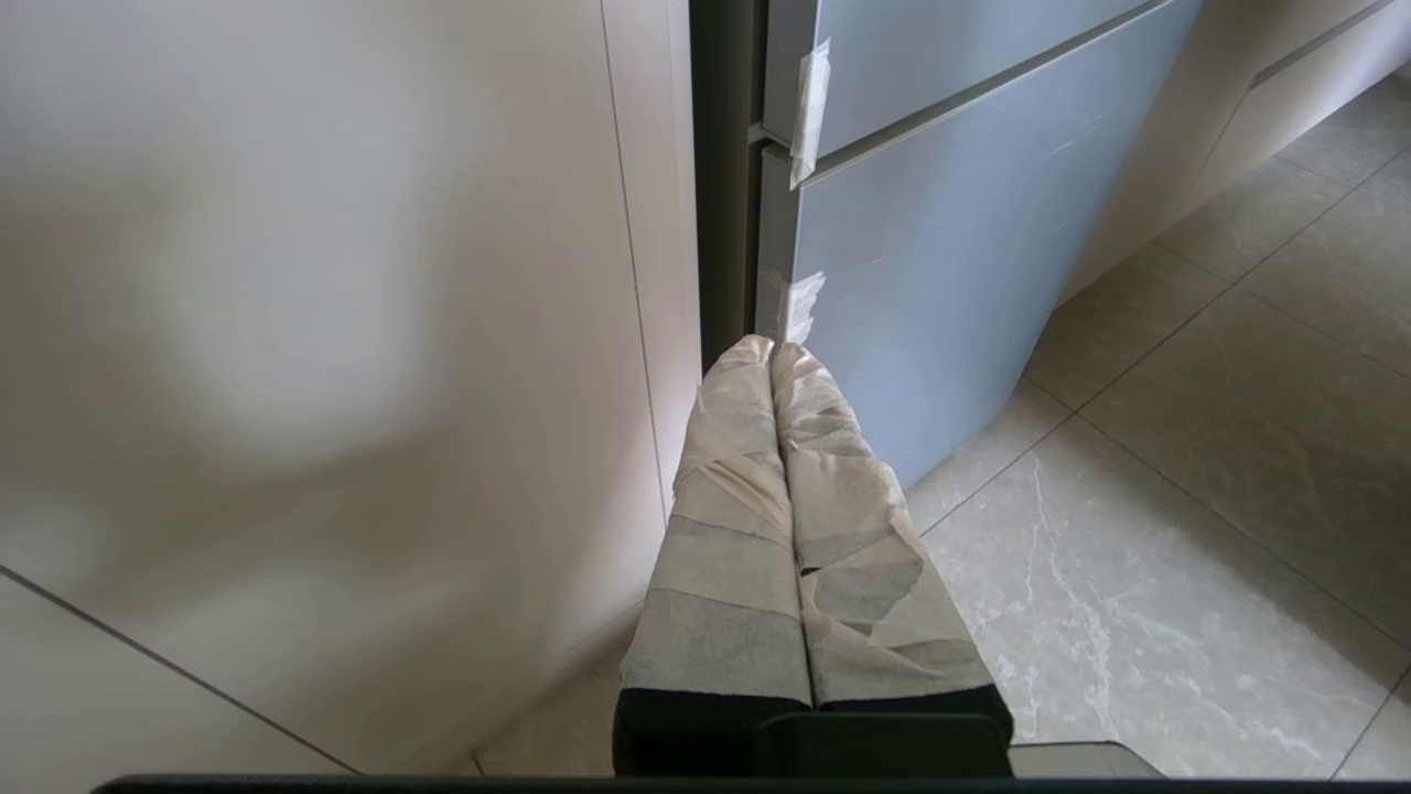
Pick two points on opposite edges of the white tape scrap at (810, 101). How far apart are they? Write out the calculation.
True span ≈ 9.5 cm
Endpoints: (801, 180), (817, 46)
Span in the image = √((817 - 801)² + (180 - 46)²) = 135 px
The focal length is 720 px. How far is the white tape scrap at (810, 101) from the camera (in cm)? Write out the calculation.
Depth = focal length · true span / span in the image = 720 · 9.5 / 135 = 50.7 cm
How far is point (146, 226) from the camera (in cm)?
35.2
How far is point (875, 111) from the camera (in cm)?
55.0
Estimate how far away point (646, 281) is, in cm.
61.7
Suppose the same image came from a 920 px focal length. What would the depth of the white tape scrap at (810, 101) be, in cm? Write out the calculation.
Depth = focal length · true span / span in the image = 920 · 9.5 / 135 = 64.7 cm
